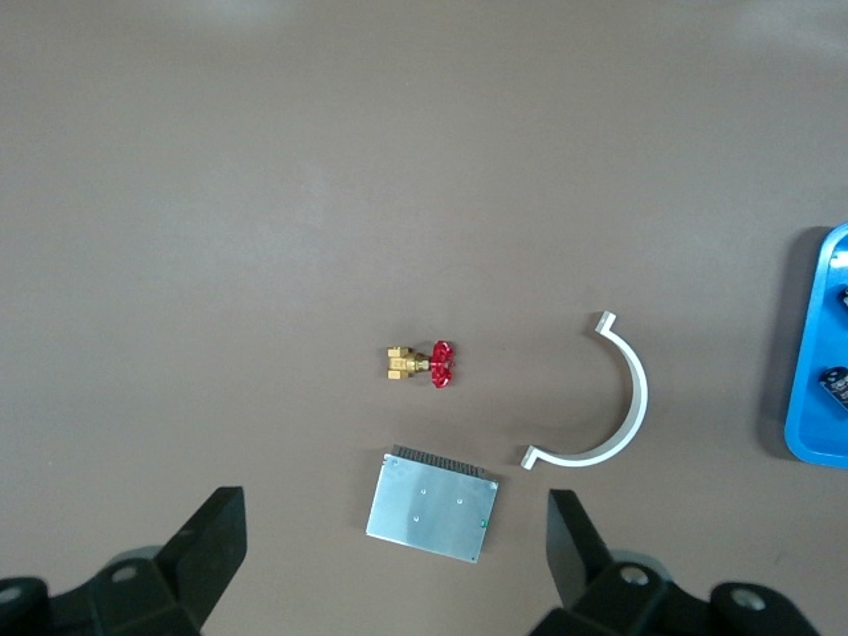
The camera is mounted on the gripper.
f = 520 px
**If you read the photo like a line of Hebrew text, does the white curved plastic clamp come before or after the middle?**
before

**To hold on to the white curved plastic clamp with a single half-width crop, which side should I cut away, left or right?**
left

